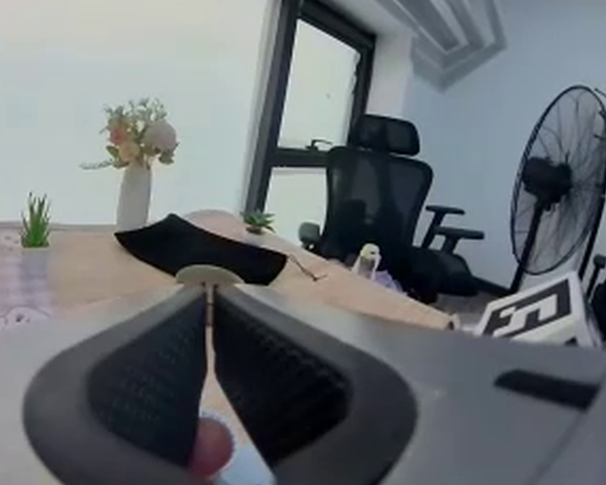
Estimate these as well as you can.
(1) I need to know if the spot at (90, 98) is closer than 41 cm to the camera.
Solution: no
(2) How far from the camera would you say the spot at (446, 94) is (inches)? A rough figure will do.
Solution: 104 in
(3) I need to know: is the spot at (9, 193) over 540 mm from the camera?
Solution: yes
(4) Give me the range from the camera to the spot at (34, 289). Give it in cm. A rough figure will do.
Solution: 43 cm
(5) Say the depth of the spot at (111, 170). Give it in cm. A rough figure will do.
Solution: 102 cm
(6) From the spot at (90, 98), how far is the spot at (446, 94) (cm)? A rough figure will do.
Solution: 284 cm
